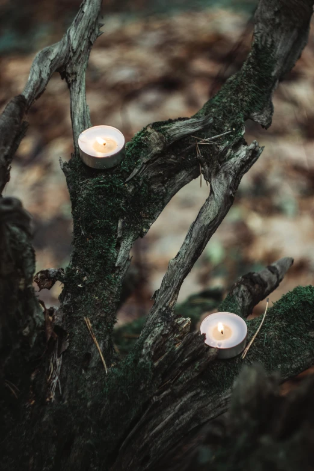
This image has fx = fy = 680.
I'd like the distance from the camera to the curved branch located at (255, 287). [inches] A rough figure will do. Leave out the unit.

24

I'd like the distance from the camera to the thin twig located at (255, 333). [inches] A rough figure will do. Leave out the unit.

22

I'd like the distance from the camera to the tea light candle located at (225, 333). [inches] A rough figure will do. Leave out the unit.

21

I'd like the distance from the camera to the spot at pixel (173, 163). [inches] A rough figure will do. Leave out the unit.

23

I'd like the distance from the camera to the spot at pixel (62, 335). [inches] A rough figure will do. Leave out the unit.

20

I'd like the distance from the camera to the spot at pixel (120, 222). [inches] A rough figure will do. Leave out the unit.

21

